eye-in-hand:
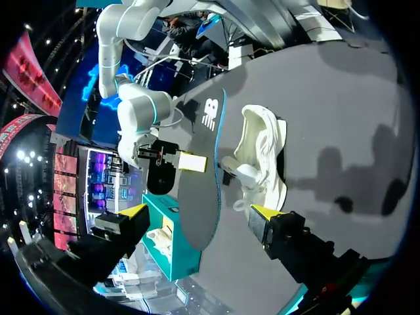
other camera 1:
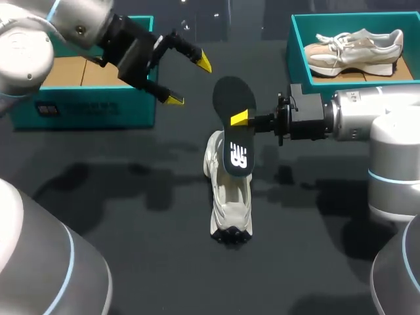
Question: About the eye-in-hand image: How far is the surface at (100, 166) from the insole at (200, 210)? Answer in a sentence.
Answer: The insole at (200, 210) lies at a distance from the surface at (100, 166) of about 615.3 centimetres.

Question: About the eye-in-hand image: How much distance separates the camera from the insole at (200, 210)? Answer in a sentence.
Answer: The insole at (200, 210) has a depth from the camera of 18.7 centimetres.

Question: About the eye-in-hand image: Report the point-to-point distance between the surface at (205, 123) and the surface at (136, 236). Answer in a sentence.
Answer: The distance of the surface at (205, 123) from the surface at (136, 236) is about 18.0 centimetres.

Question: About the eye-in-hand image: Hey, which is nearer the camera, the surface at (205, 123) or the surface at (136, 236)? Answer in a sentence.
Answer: Between the surface at (205, 123) and the surface at (136, 236), the lens is nearest to the surface at (136, 236).

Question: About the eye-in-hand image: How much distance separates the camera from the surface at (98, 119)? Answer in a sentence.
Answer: The surface at (98, 119) appears at a camera distance of 170.5 centimetres.

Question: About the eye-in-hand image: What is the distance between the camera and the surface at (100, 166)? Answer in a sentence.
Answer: The surface at (100, 166) sits 453.6 centimetres from the camera.

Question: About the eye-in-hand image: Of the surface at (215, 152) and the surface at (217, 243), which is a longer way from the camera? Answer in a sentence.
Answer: As for the surface at (215, 152) and the surface at (217, 243), the farther away is the surface at (217, 243).

